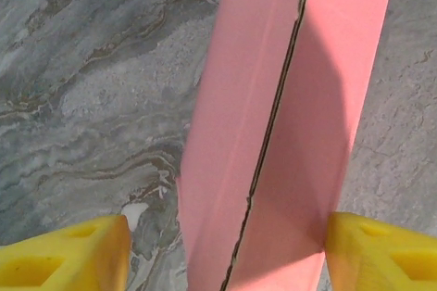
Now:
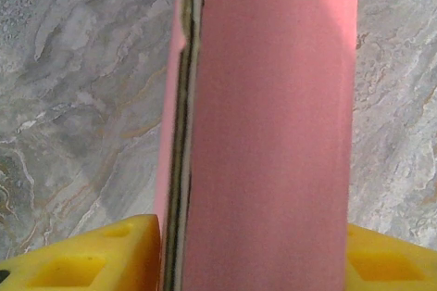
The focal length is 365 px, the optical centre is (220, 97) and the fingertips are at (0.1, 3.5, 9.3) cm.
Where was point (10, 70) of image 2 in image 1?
[179, 93]
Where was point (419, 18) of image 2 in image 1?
out of view
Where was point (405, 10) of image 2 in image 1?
out of view
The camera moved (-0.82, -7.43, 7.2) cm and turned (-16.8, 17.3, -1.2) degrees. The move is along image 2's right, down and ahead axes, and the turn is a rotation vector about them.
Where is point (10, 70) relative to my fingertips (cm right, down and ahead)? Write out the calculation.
Match in image 1: (179, 93)
Lens distortion: small
Without the rotation = (179, 93) rotated by (16.8, -17.3, 1.2) degrees = (55, -26)
Shift in y = -26 - 70 = -96 px
Pixels from centre = -26 - 97 = -123 px
Depth = (focal length · move down - pixels from centre · move ahead) / shift = (365 · (-7.43) - (-123) · 7.2) / (-96) = (-2711.95 - (-885.6)) / (-96) = -1826.35 / (-96) = 19.0 cm
Right of the camera = (x - centre x) · depth / focal length = (10 - 220) · 19.0 / 365 = -10.9 cm
Down from the camera = (y - centre y) · depth / focal length = (70 - 97) · 19.0 / 365 = -1.4 cm
Offset = (right, down, depth) - fingertips = (-10.9, -1.4, 19.0) - (0.1, 3.5, 9.3) = (-11.0, -4.9, 9.7) cm
Between the fingers? no
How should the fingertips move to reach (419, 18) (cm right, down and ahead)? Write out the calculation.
Match in image 1: out of view, so can't triangulate
Depth by eye ≈ 19.8 cm
Right of the camera ≈ 11.0 cm
Down from the camera ≈ -4.3 cm
Offset = (right, down, depth) - fingertips = (11.0, -4.3, 19.8) - (0.1, 3.5, 9.3) = (10.9, -7.8, 10.5) cm
Between the fingers? no
